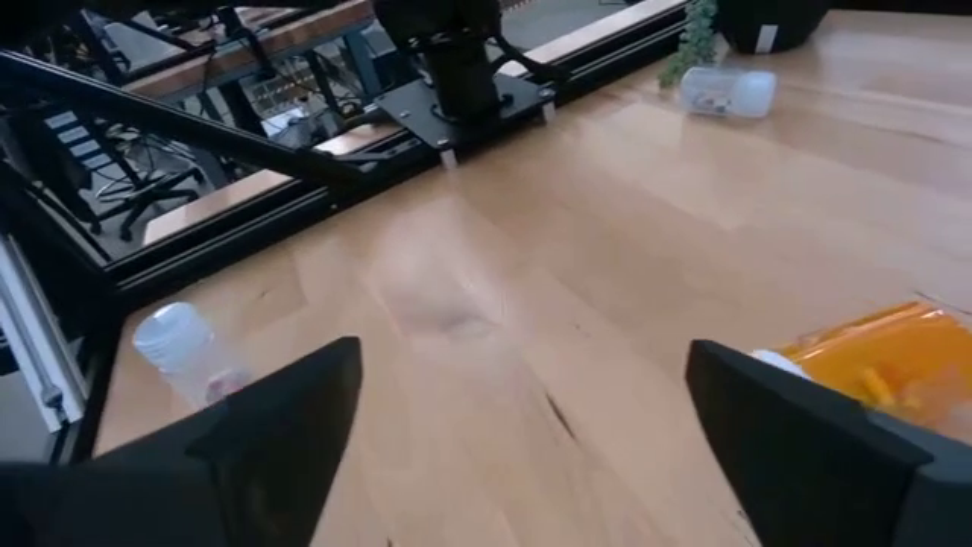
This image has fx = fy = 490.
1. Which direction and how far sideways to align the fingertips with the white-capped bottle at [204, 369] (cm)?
left by 16.8 cm
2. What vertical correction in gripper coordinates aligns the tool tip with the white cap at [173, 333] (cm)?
down by 6.6 cm
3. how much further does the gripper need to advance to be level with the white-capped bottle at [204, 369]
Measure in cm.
approx. 13.9 cm
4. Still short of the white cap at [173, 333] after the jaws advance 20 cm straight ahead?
no
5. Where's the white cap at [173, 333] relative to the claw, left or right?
left
